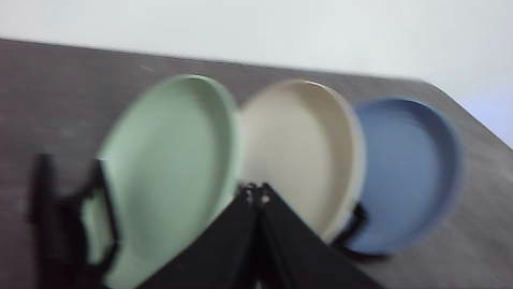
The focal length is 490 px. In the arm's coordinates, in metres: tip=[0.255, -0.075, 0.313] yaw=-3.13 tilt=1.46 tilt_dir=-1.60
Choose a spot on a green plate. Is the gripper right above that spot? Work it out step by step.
Green plate: at (169, 177)
Where the gripper would land: below the image
Offset right in the image ≈ -0.017 m
Offset up in the image ≈ 0.274 m
Image right, in the arm's axes = (cos(yaw), sin(yaw)) = (cos(-3.13), sin(-3.13)) = (-1.000, -0.012)
Image up, in the arm's axes = (-sin(yaw), cos(yaw)) = (0.012, -1.000)
Move = offset right × image right + offset up × image up = -0.017 × (-1.000, -0.012) + 0.274 × (0.012, -1.000) = (0.020, -0.274) m
Target = tip + move = (0.255, -0.075) + (0.020, -0.274) = (0.275, -0.349) m
Distance to move = √(0.020² + (-0.274)²) = 0.275 m
Lined up (within 0.02 m)? 0.275 ≥ 0.02, so no
